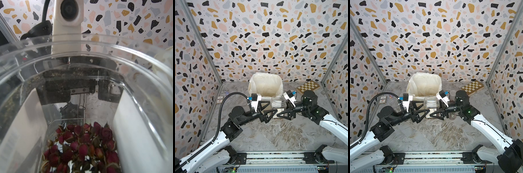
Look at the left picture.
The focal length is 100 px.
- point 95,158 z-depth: 0.079m.
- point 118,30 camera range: 0.598m.
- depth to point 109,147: 0.084m.
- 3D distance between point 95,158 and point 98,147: 0.008m.
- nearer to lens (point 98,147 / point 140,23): Point 98,147.
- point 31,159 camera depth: 0.066m.
